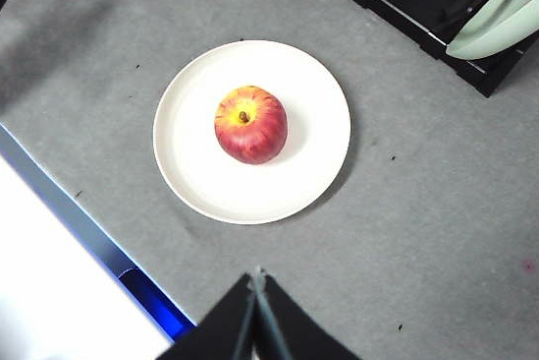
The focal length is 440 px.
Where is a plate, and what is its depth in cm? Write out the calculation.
Position in the image: (226, 189)
Edge pixels: (153, 132), (350, 132)
Size in pixels = 350 - 153 = 197 px
Real size: about 20.1 cm
Depth = focal length * real size / size in pixels = 440 * 20.1 / 197 = 44.9 cm
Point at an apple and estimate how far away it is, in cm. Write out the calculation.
Position in the image: (249, 119)
Edge pixels: (220, 104), (282, 146)
Size in pixels = sqrt((282 - 220)^2 + (146 - 104)^2) = 75 px
Real size: about 7.0 cm
Depth = focal length * real size / size in pixels = 440 * 7.0 / 75 = 41.1 cm
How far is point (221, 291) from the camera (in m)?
0.43
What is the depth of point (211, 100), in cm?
47.9
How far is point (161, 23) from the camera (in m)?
0.52
